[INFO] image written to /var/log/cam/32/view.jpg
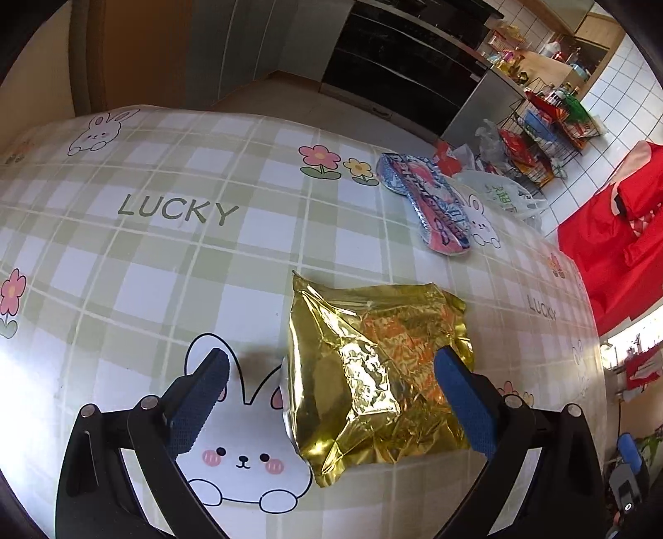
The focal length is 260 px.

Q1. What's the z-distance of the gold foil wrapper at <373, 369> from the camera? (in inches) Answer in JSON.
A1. {"value_in": 4.5}

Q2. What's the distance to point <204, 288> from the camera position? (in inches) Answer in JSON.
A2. {"value_in": 5.2}

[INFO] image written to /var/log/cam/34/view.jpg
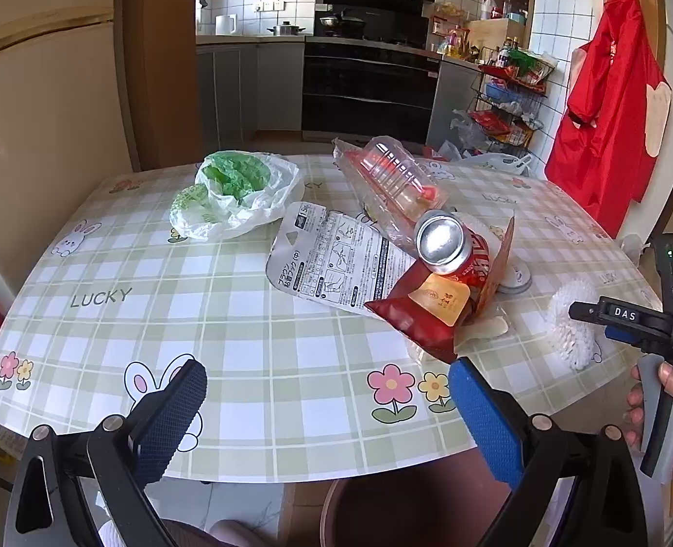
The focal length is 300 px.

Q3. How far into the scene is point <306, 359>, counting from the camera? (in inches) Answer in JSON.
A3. {"value_in": 9.9}

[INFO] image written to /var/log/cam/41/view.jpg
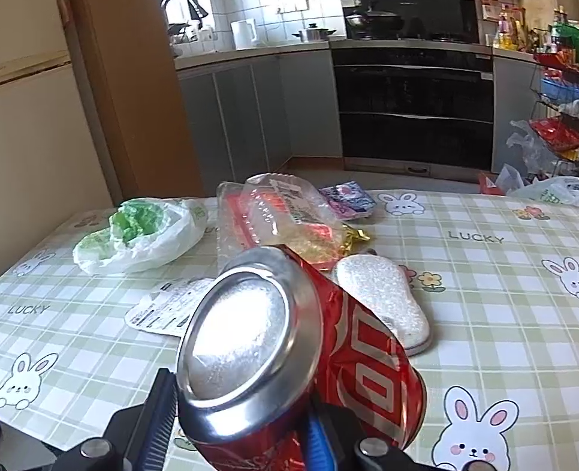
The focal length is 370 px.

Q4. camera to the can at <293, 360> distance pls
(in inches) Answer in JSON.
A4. {"value_in": 3.6}

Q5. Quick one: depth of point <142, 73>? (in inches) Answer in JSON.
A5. {"value_in": 37.2}

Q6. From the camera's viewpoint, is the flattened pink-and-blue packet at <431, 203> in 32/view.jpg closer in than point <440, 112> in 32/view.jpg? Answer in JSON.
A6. {"value": true}

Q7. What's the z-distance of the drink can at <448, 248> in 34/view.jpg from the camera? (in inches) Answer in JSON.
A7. {"value_in": 10.7}

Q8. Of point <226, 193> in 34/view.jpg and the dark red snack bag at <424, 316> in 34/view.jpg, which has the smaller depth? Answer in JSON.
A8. {"value": "dark red snack bag at <424, 316> in 34/view.jpg"}

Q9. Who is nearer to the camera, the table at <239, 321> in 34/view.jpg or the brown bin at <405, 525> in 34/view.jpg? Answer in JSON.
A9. {"value": "table"}

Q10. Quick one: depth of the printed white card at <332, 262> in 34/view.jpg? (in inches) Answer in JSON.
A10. {"value_in": 11.6}

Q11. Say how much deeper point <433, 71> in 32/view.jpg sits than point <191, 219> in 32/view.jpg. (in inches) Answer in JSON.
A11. {"value_in": 37.9}

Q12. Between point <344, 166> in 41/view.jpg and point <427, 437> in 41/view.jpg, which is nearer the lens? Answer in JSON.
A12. {"value": "point <427, 437> in 41/view.jpg"}

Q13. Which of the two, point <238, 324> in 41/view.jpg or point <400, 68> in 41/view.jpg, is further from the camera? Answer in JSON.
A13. {"value": "point <400, 68> in 41/view.jpg"}

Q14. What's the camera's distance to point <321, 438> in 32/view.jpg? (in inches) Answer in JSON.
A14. {"value_in": 4.0}

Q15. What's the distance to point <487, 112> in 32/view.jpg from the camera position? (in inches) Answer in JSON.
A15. {"value_in": 45.8}

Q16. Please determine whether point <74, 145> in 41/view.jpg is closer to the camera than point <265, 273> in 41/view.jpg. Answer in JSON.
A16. {"value": false}

